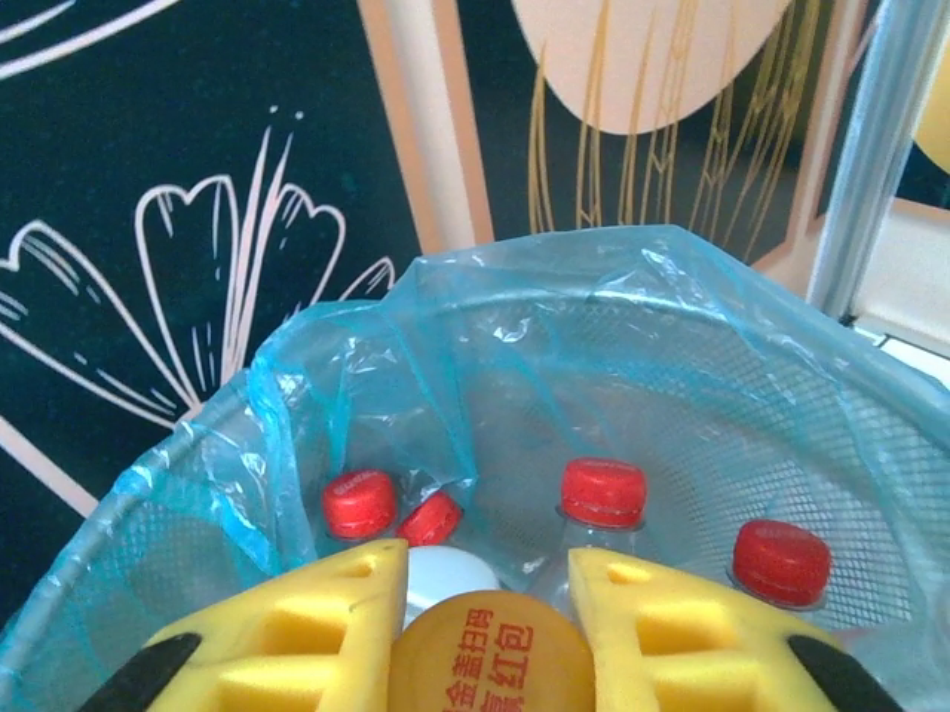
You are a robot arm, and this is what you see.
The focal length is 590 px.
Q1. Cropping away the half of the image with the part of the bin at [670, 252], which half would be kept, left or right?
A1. Left.

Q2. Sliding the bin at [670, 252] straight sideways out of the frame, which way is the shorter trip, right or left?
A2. Right.

